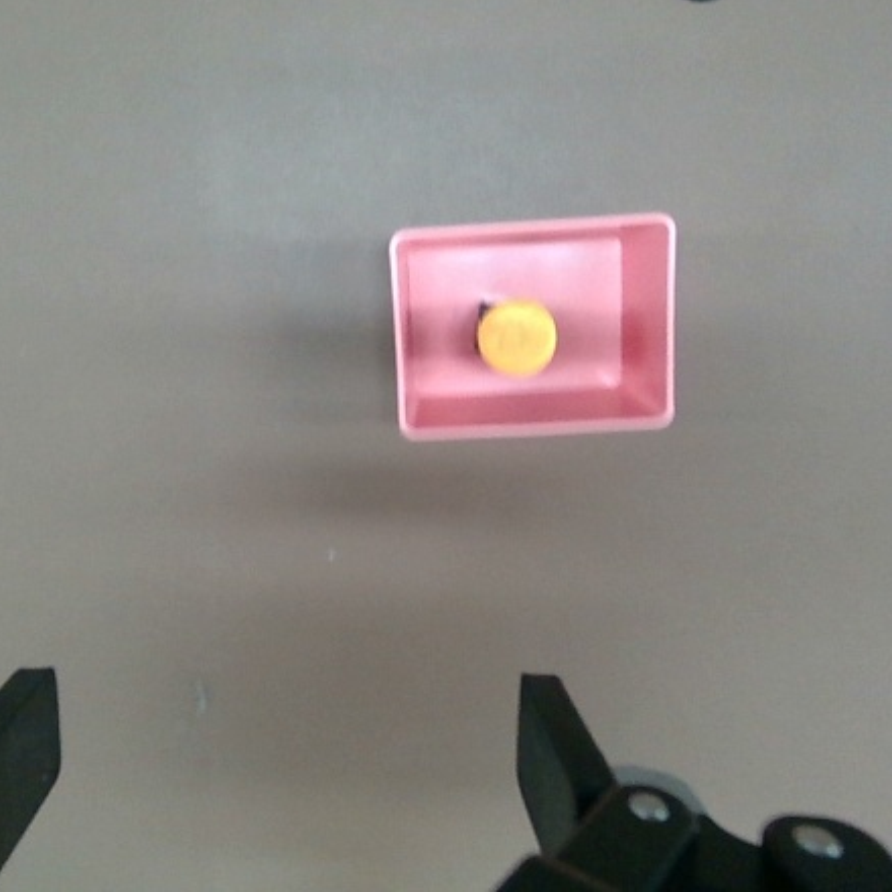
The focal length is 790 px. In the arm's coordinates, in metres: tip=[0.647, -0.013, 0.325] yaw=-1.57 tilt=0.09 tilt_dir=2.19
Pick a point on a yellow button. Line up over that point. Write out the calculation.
Yellow button: pixel (515, 329)
Where the gripper would land: (365, 413)
Error right in the picture: about 0.080 m
Error up in the picture: about 0.058 m
Picture right, in the arm's axes = (cos(yaw), sin(yaw)) = (cos(-1.57), sin(-1.57)) = (0.001, -1.000)
Picture up, in the arm's axes = (-sin(yaw), cos(yaw)) = (1.000, 0.001)
Move = error right * picture right + error up * picture up = 0.080 * (0.001, -1.000) + 0.058 * (1.000, 0.001) = (0.058, -0.080) m
Target = tip + move = (0.647, -0.013) + (0.058, -0.080) = (0.705, -0.093) m
Distance to move = sqrt(0.058^2 + (-0.080)^2) = 0.099 m
Already lined up (within 0.02 m)? 0.099 >= 0.02, so no
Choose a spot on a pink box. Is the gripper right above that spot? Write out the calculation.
Pink box: pixel (601, 272)
Where the gripper would land: (365, 413)
Error right in the picture: about 0.141 m
Error up in the picture: about 0.086 m
Picture right, in the arm's axes = (cos(yaw), sin(yaw)) = (cos(-1.57), sin(-1.57)) = (0.001, -1.000)
Picture up, in the arm's axes = (-sin(yaw), cos(yaw)) = (1.000, 0.001)
Move = error right * picture right + error up * picture up = 0.141 * (0.001, -1.000) + 0.086 * (1.000, 0.001) = (0.086, -0.141) m
Target = tip + move = (0.647, -0.013) + (0.086, -0.141) = (0.733, -0.154) m
Distance to move = sqrt(0.086^2 + (-0.141)^2) = 0.165 m
Lined up (within 0.02 m)? 0.165 >= 0.02, so no
